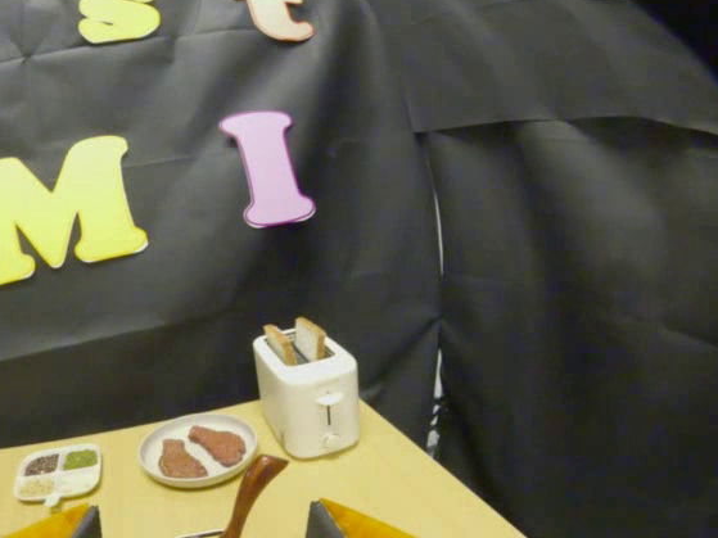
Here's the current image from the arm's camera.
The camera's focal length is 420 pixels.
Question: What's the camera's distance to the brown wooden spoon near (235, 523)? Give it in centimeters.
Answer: Its depth is about 29.0 centimeters.

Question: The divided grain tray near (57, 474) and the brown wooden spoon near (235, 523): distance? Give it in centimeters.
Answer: approx 40.7 centimeters

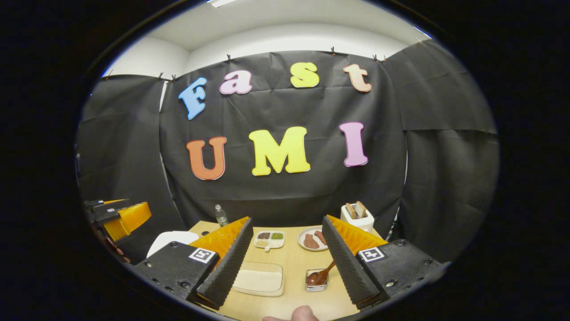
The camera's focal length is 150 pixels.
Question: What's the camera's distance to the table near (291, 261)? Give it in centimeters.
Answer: Its depth is about 49.1 centimeters.

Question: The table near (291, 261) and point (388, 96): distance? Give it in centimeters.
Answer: approx 131.4 centimeters

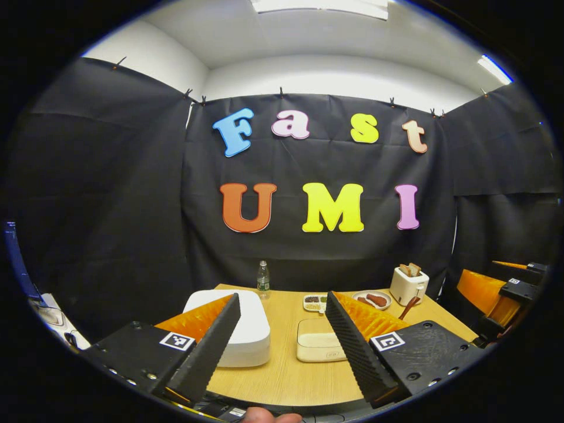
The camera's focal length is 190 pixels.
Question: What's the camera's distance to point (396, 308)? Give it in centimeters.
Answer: Its depth is about 56.8 centimeters.

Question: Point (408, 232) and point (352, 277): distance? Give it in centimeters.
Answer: approx 41.0 centimeters

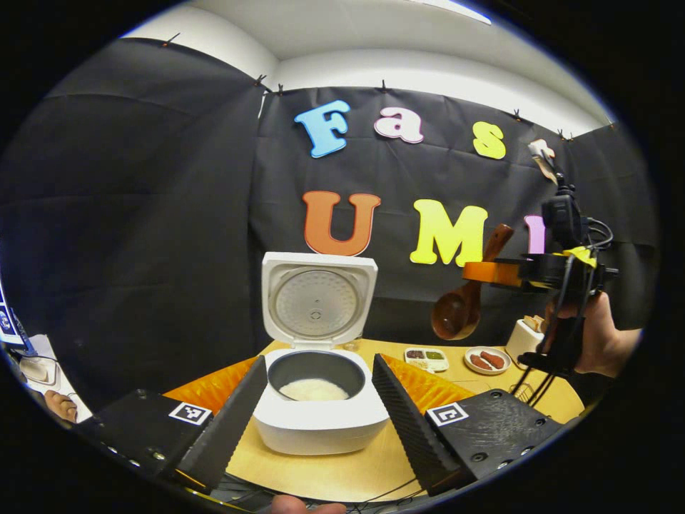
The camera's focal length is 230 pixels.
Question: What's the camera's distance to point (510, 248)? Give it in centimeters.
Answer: Its depth is about 76.3 centimeters.

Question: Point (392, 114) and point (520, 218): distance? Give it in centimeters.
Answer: approx 74.1 centimeters

